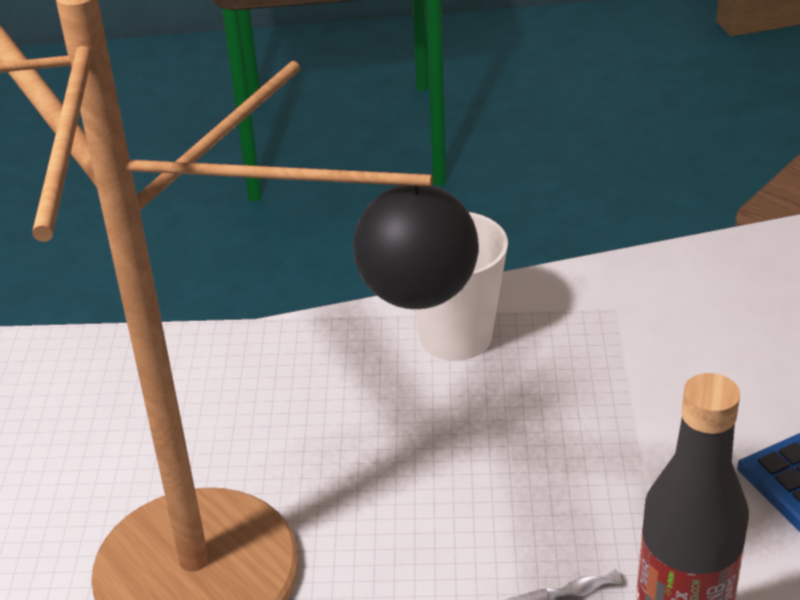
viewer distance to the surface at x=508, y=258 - 267.5 cm.
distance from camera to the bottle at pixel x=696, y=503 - 78.6 cm.
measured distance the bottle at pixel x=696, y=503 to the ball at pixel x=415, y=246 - 22.6 cm.
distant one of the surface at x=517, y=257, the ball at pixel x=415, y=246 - The surface at x=517, y=257.
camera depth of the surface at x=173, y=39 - 340.7 cm.
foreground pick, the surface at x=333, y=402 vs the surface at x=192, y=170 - The surface at x=192, y=170.
